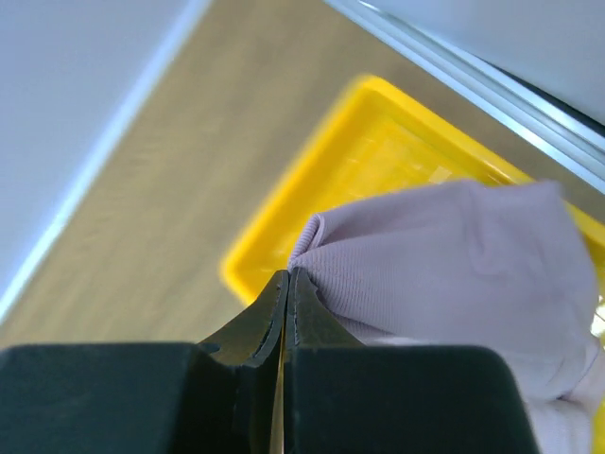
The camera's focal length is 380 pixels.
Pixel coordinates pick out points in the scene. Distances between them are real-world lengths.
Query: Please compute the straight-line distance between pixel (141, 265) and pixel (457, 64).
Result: 459 mm
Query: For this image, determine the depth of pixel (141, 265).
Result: 516 mm
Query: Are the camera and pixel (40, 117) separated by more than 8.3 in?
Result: Yes
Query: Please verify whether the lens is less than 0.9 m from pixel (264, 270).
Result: Yes
